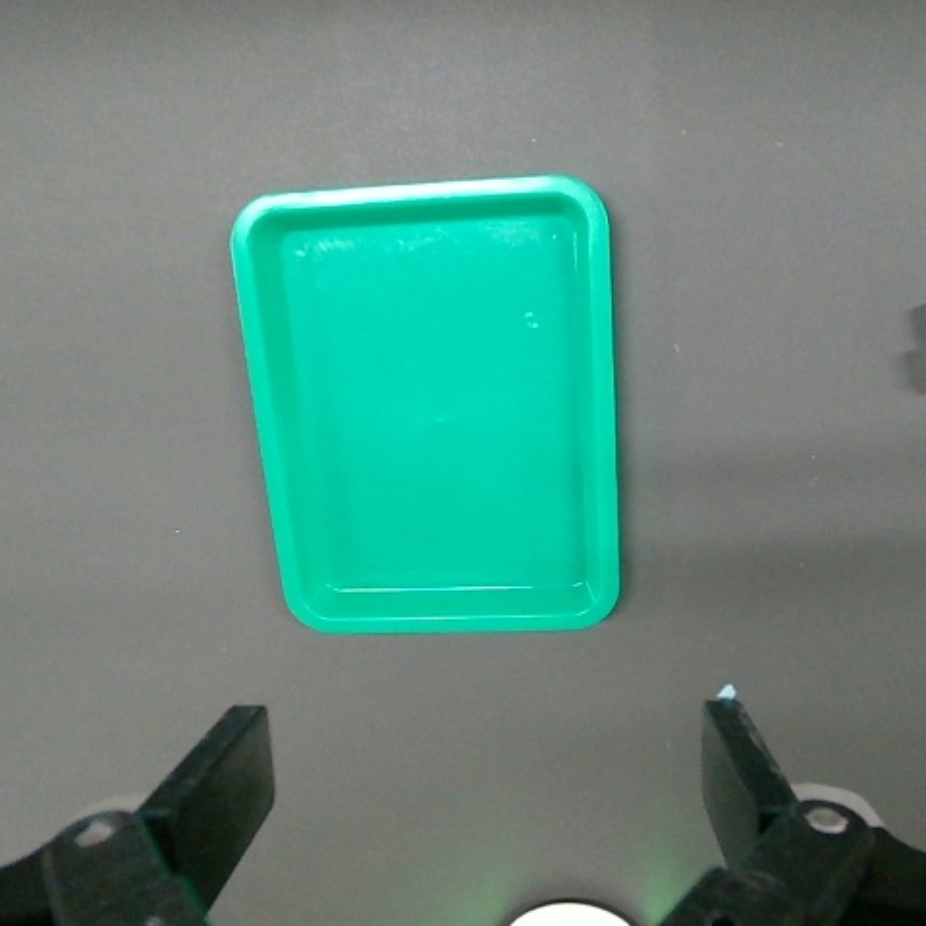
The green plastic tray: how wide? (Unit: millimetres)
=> 264 millimetres
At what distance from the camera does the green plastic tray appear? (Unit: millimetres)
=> 551 millimetres
